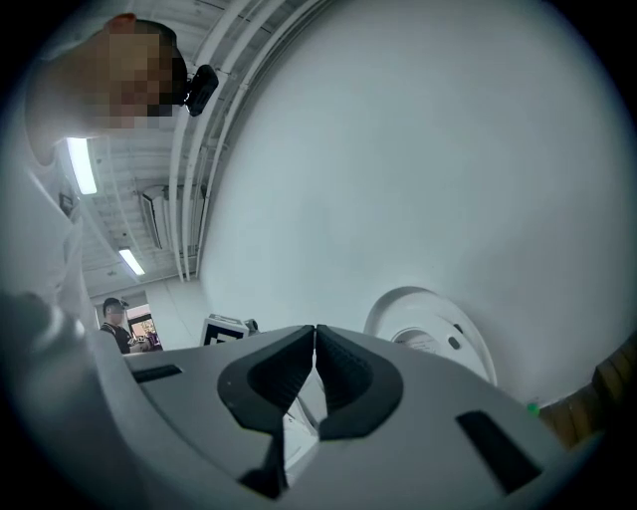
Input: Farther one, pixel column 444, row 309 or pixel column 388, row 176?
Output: pixel column 388, row 176
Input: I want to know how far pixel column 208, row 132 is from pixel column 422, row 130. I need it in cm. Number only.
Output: 157.0
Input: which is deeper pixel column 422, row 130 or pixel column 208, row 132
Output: pixel column 208, row 132
